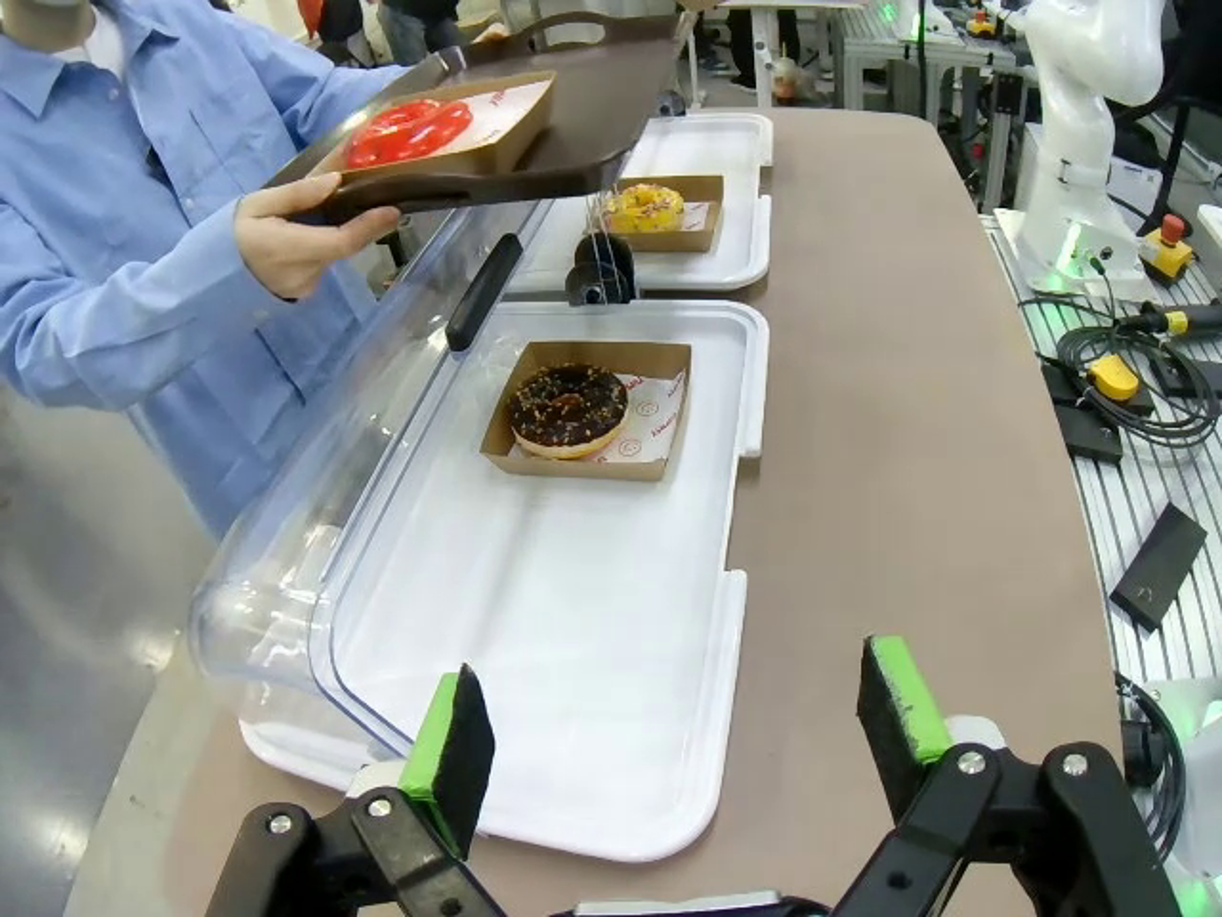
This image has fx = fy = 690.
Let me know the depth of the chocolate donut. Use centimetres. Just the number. 52.4
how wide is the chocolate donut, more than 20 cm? no
